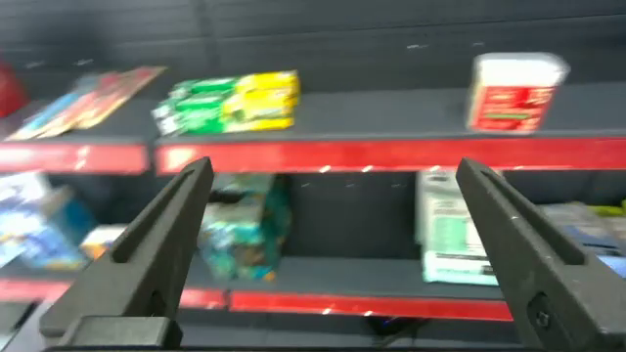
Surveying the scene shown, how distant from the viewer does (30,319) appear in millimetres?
1017

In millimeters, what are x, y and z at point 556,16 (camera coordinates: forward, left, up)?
(573, -431, 298)

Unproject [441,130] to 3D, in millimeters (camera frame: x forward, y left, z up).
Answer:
(418, -164, 67)

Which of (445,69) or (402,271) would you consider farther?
(402,271)

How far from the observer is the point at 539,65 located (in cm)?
36.8

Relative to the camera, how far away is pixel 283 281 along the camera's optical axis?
71.3 centimetres

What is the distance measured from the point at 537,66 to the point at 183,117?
451 millimetres

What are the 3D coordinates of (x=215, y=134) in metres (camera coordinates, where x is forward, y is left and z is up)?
(0.451, 0.141, 0.067)

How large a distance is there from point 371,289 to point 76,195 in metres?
0.885

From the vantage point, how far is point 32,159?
474 mm

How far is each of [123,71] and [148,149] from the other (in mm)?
342

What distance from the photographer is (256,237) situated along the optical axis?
0.617m

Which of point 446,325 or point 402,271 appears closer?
point 402,271

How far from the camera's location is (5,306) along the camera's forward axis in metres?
1.152

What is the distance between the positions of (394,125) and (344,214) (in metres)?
0.457

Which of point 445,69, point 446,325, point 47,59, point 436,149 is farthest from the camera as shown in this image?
point 446,325

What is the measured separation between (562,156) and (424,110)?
0.177m

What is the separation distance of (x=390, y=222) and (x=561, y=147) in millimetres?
475

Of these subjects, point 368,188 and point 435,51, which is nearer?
point 435,51

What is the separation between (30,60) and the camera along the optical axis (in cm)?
68.3

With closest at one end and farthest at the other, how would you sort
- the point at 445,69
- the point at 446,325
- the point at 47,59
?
1. the point at 445,69
2. the point at 47,59
3. the point at 446,325

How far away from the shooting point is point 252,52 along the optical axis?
637 mm

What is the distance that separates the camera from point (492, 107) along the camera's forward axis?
0.392 metres
